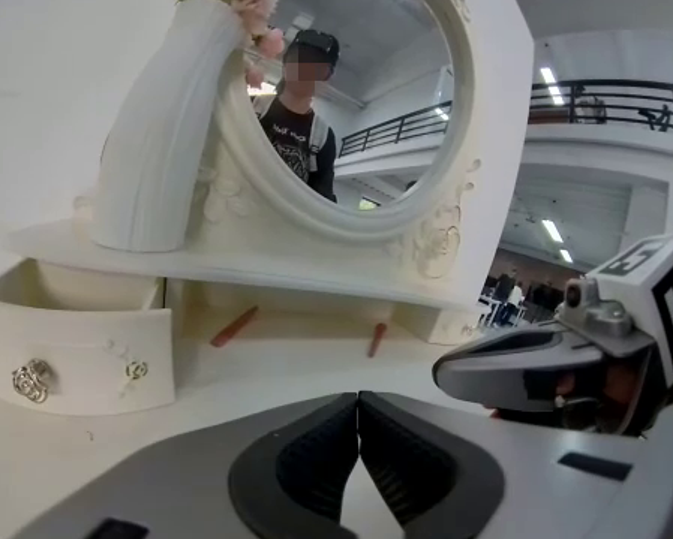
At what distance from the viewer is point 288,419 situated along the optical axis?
74 mm

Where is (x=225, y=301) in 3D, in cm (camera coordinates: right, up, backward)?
(-15.5, -4.3, -29.9)

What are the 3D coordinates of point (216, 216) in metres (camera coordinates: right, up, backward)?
(-0.156, 0.070, -0.279)

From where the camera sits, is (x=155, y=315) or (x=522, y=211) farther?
(x=522, y=211)

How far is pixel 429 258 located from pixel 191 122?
45.7 cm

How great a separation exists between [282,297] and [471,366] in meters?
0.28

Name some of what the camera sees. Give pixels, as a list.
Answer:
- small metal knob (30,382)

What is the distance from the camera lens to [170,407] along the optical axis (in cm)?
12.9

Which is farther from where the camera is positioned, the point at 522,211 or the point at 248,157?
the point at 522,211

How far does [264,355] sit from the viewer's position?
0.23 meters

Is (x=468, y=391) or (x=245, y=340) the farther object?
(x=245, y=340)

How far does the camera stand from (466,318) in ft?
1.31

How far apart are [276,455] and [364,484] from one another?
0.372ft

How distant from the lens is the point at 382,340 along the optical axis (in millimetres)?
348

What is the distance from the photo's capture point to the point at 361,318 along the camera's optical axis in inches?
16.45

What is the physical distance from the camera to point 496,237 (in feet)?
2.16

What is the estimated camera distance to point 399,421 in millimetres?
68

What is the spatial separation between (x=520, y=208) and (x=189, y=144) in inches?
201.40
